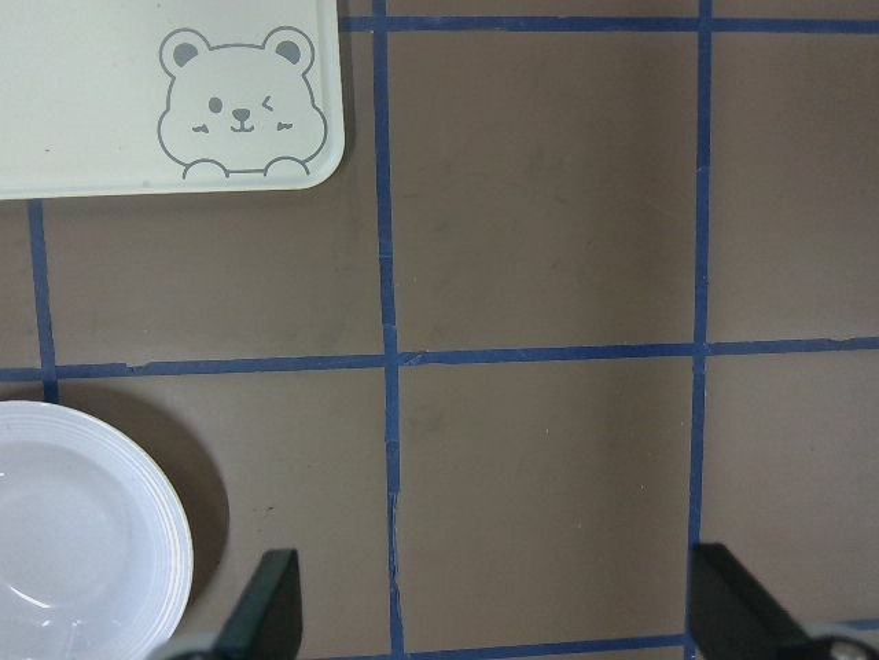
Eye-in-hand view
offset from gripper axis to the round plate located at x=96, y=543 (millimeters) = 270 to the left, 135 down
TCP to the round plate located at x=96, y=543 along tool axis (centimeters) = 29.9
